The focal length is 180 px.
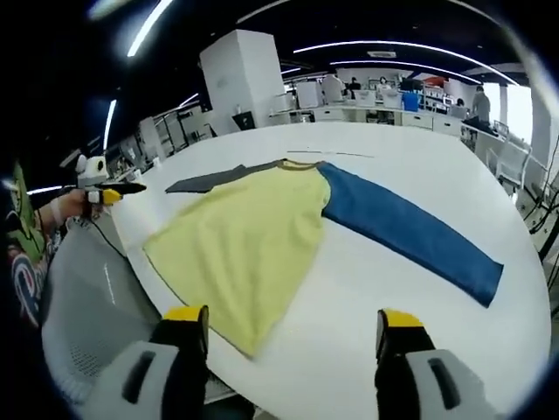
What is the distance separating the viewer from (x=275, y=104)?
2.413m

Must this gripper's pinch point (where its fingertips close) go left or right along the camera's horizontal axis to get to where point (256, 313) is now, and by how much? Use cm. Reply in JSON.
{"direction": "left", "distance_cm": 4.6}

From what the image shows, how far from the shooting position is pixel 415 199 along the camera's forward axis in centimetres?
28.4

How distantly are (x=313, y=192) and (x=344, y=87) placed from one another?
4.563m

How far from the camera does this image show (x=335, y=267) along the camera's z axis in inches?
8.31

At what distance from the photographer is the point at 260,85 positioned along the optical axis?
239.7cm

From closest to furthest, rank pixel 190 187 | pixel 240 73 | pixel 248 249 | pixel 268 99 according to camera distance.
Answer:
pixel 248 249 → pixel 190 187 → pixel 240 73 → pixel 268 99

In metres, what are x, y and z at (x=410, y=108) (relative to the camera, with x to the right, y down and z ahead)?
(1.532, -1.436, 1.614)

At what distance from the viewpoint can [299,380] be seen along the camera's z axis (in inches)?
4.61

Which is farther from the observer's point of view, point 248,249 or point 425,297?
point 248,249

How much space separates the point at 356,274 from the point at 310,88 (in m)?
2.637

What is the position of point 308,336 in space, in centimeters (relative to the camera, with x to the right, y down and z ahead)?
(1.8, 10.8, 15.1)

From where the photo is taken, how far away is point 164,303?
201 millimetres

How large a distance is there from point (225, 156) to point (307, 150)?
404 millimetres

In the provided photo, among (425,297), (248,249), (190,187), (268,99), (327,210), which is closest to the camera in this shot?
(425,297)

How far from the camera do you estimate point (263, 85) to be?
243.4 cm

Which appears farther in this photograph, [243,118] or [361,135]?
[243,118]

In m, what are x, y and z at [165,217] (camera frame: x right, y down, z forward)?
(-0.331, -0.014, 0.411)

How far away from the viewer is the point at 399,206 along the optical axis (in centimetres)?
27.5

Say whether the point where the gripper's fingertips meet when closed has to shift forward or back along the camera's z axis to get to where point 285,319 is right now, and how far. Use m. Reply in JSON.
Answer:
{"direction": "forward", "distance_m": 0.041}

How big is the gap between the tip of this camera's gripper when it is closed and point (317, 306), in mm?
60

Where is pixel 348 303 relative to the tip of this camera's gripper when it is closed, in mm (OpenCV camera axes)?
(49, 28, 43)

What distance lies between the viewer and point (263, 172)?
482mm

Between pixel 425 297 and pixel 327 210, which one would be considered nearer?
pixel 425 297

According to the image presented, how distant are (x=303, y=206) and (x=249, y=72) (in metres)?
3.037

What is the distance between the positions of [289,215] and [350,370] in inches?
9.48

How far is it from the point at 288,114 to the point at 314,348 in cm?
351.0
